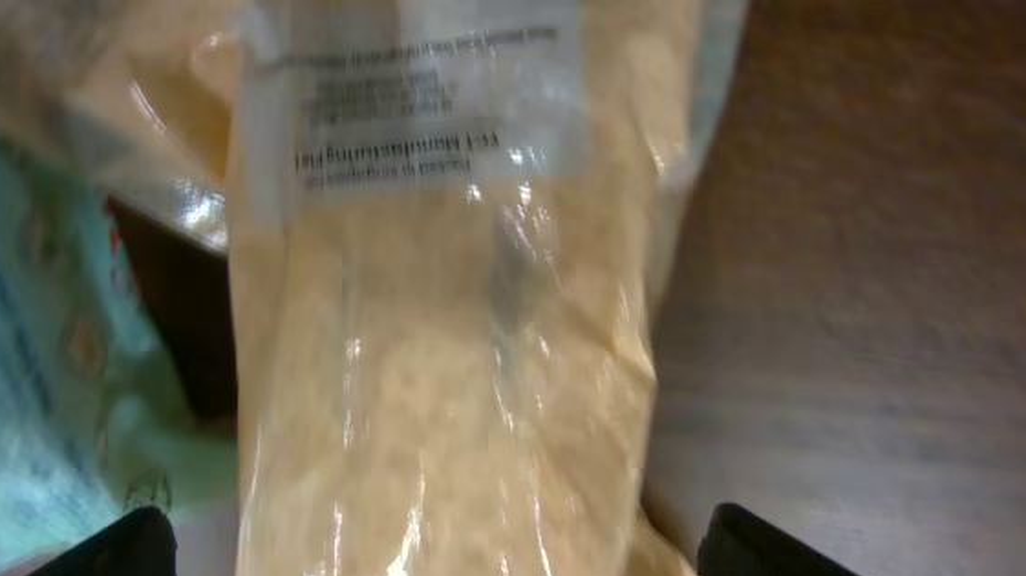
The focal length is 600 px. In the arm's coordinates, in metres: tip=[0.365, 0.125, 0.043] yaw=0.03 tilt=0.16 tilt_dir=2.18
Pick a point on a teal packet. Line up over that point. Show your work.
Teal packet: pixel (42, 437)
Going straight down, the gripper lands at: (476, 402)
Error right in the picture ≈ -0.098 m
Error up in the picture ≈ -0.005 m
Picture right, in the arm's axes = (cos(yaw), sin(yaw)) = (cos(0.03), sin(0.03)) = (1.000, 0.030)
Picture up, in the arm's axes = (-sin(yaw), cos(yaw)) = (-0.030, 1.000)
Move = error right * picture right + error up * picture up = -0.098 * (1.000, 0.030) + (-0.005) * (-0.030, 1.000) = (-0.098, -0.008) m
Goal = tip + move = (0.365, 0.125) + (-0.098, -0.008) = (0.267, 0.117) m
Length of the move = sqrt((-0.098)^2 + (-0.008)^2) = 0.098 m
Lined up before the move (within 0.02 m)? 0.098 >= 0.02, so no
